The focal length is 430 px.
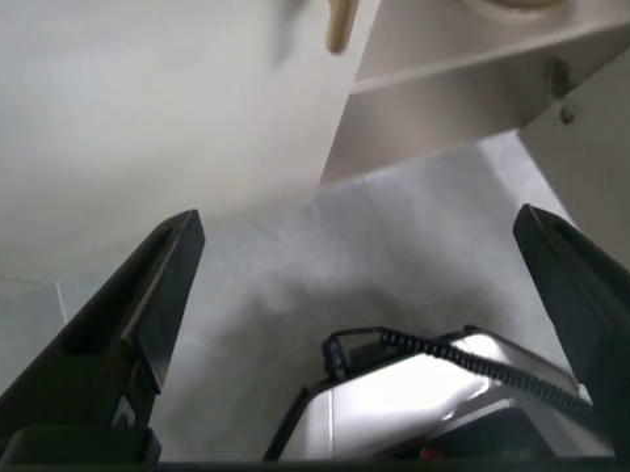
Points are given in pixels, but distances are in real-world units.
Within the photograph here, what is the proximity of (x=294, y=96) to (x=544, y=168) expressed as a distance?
537 mm

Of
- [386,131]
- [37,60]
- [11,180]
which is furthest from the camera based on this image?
[386,131]

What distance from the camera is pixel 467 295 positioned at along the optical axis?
76.9cm

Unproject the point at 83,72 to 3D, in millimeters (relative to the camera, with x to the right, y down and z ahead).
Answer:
(-126, -89, 237)

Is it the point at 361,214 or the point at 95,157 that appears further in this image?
the point at 361,214

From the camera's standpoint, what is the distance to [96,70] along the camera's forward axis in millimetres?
239

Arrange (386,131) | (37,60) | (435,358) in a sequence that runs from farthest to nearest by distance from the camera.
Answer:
(386,131) > (435,358) > (37,60)

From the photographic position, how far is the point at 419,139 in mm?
694

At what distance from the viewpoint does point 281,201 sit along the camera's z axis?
2.122ft

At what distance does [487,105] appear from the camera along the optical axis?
0.714 meters

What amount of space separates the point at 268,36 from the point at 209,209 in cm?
33.4

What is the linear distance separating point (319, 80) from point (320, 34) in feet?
0.179

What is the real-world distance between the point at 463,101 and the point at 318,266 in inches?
14.68

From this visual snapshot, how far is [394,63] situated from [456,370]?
34.1 cm

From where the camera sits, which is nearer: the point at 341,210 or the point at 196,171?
the point at 196,171

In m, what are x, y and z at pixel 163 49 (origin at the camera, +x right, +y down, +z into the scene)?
(-0.084, -0.103, 0.239)

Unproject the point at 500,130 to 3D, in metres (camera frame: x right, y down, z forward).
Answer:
(0.314, -0.179, 0.711)

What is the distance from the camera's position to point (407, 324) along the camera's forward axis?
748 millimetres

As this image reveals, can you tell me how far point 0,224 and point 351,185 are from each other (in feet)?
1.710

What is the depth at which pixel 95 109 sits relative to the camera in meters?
0.273

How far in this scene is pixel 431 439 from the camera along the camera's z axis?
47.7cm

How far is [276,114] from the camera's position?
1.180 feet

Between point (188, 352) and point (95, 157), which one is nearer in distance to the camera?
point (95, 157)
